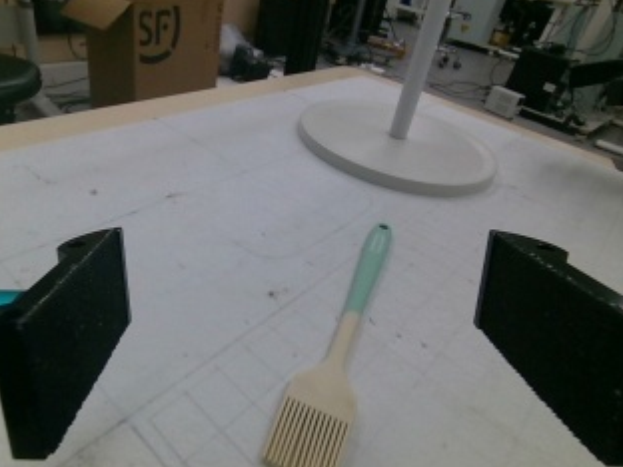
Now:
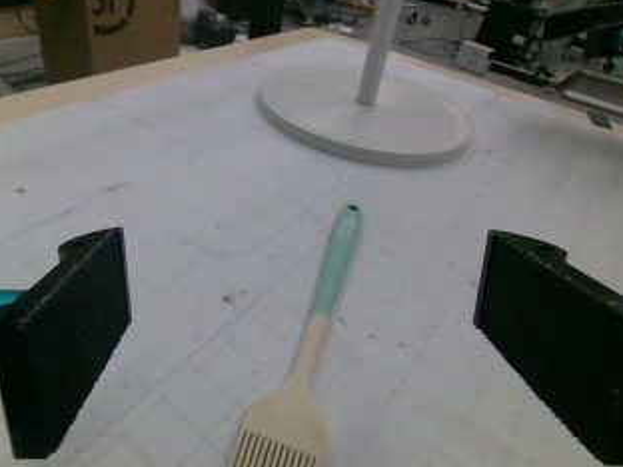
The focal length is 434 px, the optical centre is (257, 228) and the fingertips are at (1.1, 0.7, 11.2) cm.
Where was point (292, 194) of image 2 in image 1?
[329, 212]
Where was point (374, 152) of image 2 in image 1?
[404, 180]
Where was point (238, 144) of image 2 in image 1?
[281, 166]
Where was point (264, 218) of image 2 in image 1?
[304, 230]
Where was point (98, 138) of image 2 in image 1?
[157, 153]
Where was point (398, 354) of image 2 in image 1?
[421, 352]
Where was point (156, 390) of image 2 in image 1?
[212, 361]
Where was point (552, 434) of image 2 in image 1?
[559, 430]
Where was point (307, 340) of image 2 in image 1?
[341, 332]
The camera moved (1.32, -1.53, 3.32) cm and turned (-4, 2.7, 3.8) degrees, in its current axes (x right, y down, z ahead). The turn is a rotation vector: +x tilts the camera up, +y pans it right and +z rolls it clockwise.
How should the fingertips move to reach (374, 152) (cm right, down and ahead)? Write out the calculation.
Match in image 1: (404, 180)
Lens distortion: small
With the camera's turn undone = (404, 180) rotated by (4, -2.7, -3.8) degrees = (379, 141)
Parallax in y = 141 - 152 = -11 px
Pixels from centre = 141 - 228 = -87 px
Depth = (focal length * move down - pixels from centre * move ahead) / parallax = (434 * (-1.53) - (-87) * 3.32) / (-11) = (-664.02 - (-288.84)) / (-11) = -375.18 / (-11) = 34.1 cm
Right of the camera = (x - centre x) * depth / focal length = (374 - 257) * 34.1 / 434 = 9.2 cm
Down from the camera = (y - centre y) * depth / focal length = (152 - 228) * 34.1 / 434 = -6.0 cm
From the fingertips = (right, down, depth) - fingertips = (9.2, -6.0, 34.1) - (1.1, 0.7, 11.2) = (8.1, -6.7, 22.9) cm
Between the fingers? no
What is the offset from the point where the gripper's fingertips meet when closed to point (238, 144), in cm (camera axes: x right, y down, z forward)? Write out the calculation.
Match in image 1: (281, 166)
Lens distortion: small
With the camera's turn undone = (281, 166) rotated by (4, -2.7, -3.8) degrees = (255, 134)
Parallax in x = 255 - 238 = 17 px
Pixels from centre = 255 - 257 = -2 px
Depth = (focal length * move right - pixels from centre * move ahead) / parallax = (434 * 1.32 - (-2) * 3.32) / 17 = (572.88 - (-6.64)) / 17 = 579.52 / 17 = 34.1 cm
Right of the camera = (x - centre x) * depth / focal length = (238 - 257) * 34.1 / 434 = -1.5 cm
Down from the camera = (y - centre y) * depth / focal length = (144 - 228) * 34.1 / 434 = -6.6 cm
From the fingertips = (right, down, depth) - fingertips = (-1.5, -6.6, 34.1) - (1.1, 0.7, 11.2) = (-2.6, -7.3, 22.9) cm
Between the fingers? no
